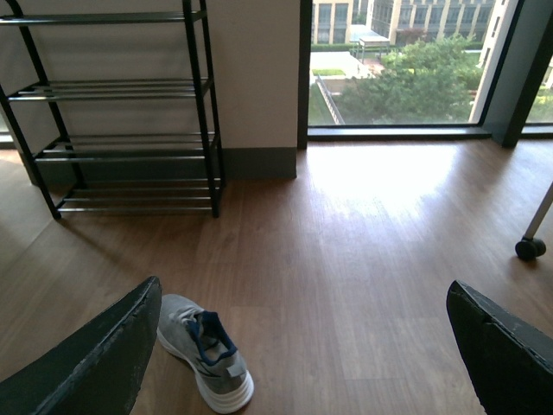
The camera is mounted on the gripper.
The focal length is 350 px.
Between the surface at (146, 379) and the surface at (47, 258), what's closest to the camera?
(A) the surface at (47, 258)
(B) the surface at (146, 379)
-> B
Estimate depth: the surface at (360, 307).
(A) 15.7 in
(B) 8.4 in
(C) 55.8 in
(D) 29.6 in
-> D
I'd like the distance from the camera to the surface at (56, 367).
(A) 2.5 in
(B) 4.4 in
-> A
